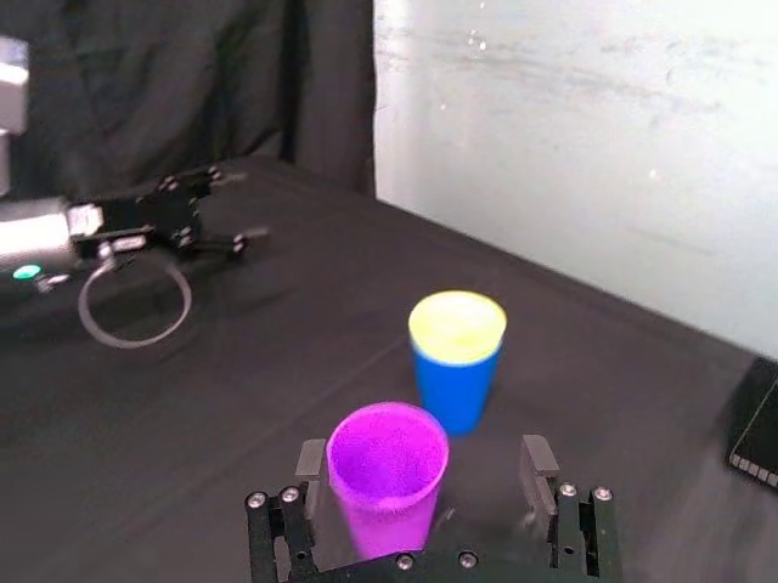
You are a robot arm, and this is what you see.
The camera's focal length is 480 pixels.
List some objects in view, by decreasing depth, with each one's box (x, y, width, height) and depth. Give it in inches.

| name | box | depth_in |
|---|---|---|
| yellow cup | [408, 290, 99, 76] | 12.6 |
| blue cup | [408, 290, 99, 146] | 12.3 |
| purple cup | [327, 402, 122, 157] | 11.7 |

